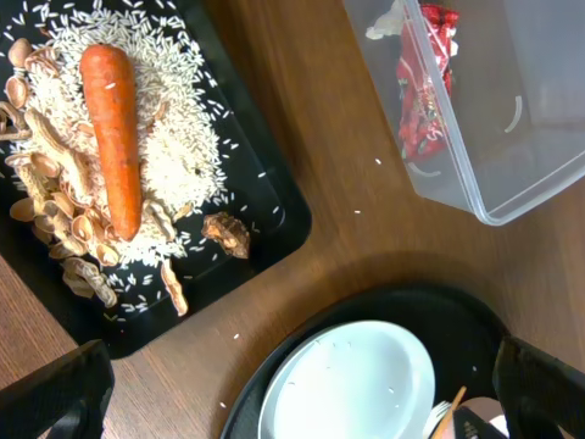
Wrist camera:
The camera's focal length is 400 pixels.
With the camera unmoved, the horizontal direction the carrot at (106, 66) must move in to be centred is right.
Left/right direction to push the carrot at (106, 66) to the brown chunk at (226, 231): right.
Vertical direction in the photo, the brown chunk at (226, 231) to the carrot at (106, 66): up.
